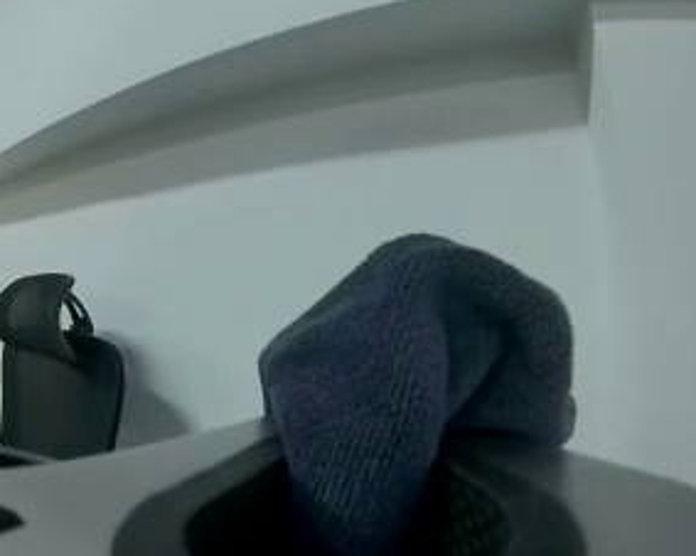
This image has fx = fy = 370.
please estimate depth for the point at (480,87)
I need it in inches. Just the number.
20.8
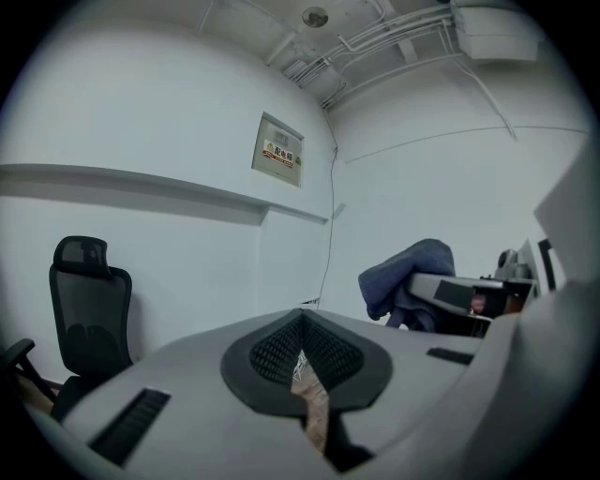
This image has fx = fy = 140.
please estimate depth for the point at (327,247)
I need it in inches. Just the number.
58.2
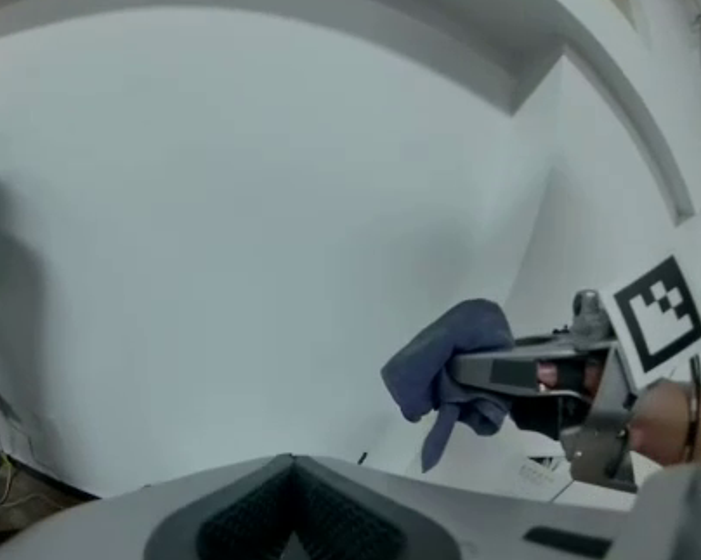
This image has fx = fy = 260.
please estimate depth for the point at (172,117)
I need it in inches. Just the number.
12.5
